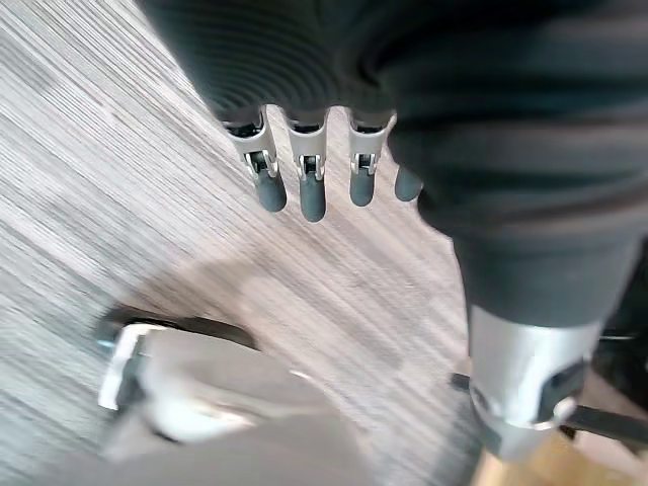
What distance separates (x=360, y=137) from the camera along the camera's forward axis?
0.134 m

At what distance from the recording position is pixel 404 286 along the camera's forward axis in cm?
51.7

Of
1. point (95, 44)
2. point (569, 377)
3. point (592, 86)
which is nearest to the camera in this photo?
point (592, 86)

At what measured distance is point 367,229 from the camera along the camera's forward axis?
1.659 ft

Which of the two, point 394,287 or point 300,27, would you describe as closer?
point 300,27

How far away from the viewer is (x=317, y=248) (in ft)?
1.538

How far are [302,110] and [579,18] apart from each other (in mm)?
72

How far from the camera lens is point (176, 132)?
0.410 meters

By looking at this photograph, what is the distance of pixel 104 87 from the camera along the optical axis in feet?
1.257

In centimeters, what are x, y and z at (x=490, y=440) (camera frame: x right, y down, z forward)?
(4.0, 4.8, 7.7)

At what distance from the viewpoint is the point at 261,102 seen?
9.4 centimetres

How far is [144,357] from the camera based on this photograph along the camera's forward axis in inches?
13.17

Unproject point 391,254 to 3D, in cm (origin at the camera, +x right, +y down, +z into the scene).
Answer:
(9.9, 0.5, 51.5)

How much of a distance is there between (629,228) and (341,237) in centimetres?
43.8

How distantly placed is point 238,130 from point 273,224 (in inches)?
12.97

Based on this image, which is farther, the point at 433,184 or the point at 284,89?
the point at 284,89

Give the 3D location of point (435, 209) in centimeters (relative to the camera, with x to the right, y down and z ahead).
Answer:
(2.2, -0.9, 6.4)

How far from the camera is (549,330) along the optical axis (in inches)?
2.39

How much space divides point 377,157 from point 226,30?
96 mm

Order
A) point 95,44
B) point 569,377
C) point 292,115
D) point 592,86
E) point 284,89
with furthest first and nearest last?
point 95,44 > point 292,115 > point 284,89 > point 569,377 > point 592,86

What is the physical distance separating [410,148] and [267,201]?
12.0 centimetres

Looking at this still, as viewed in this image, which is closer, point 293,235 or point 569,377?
point 569,377

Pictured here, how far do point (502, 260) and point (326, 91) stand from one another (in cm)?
6.1
